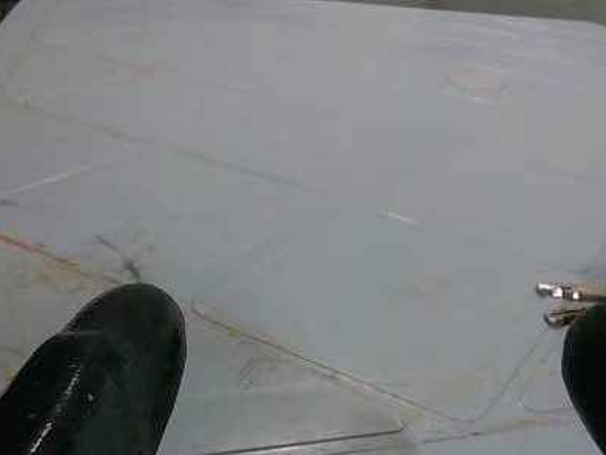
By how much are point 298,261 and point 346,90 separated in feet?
0.88

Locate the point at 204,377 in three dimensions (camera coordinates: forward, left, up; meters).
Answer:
(0.192, 0.030, -0.046)

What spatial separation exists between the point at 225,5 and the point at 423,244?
57.8 cm

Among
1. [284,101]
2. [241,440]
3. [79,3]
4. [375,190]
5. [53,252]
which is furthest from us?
[79,3]

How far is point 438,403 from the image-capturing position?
7.42 inches

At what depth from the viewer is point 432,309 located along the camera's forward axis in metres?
0.23

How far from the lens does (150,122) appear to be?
39.0cm

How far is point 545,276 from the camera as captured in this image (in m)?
0.26

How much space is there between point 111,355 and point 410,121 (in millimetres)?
385

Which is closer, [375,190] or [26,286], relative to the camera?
[26,286]

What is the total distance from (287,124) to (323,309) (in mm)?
205

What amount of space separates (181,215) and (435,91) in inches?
11.69

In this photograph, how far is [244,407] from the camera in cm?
18.1

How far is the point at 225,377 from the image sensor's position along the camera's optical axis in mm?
192

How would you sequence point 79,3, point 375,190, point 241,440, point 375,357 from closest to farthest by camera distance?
point 241,440
point 375,357
point 375,190
point 79,3

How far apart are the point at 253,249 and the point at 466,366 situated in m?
0.10

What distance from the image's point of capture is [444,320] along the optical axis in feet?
0.75

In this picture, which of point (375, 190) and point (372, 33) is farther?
point (372, 33)

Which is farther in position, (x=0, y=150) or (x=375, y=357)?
(x=0, y=150)

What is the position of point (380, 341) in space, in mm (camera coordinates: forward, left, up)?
(214, -27, -39)

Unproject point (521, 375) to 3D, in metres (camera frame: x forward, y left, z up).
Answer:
(0.203, -0.073, -0.049)

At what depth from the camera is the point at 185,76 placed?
0.49 meters

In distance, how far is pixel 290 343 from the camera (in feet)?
0.69
